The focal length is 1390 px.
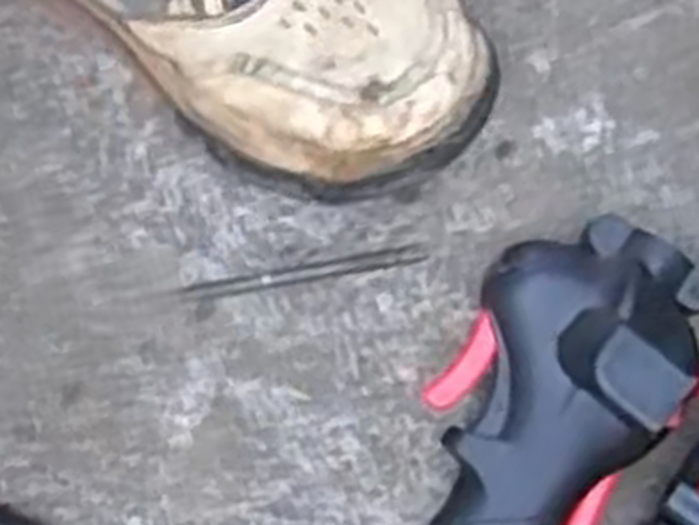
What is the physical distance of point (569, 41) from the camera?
56.8 centimetres

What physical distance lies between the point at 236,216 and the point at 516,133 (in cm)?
11.6

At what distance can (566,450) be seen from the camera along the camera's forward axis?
480 mm

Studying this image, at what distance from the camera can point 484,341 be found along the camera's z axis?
49.5 centimetres

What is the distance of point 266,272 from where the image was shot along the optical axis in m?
0.54

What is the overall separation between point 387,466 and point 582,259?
10.7 centimetres

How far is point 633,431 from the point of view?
1.564 feet

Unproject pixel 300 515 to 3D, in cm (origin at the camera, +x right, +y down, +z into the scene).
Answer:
(-1.8, 9.4, 51.3)

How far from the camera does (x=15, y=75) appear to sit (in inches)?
22.10

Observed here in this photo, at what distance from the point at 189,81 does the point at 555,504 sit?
0.20 m

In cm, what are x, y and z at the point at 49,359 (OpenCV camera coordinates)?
(-11.4, 3.7, 52.5)

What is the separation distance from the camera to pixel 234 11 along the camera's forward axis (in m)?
0.48

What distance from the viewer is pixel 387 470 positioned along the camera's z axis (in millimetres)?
518

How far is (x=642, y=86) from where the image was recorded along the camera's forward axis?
56.6 centimetres

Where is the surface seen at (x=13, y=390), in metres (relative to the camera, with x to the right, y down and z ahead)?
(-0.127, 0.048, 0.524)

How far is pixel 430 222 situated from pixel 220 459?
0.12 meters

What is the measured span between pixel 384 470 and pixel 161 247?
122 millimetres

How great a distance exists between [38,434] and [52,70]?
14.7cm
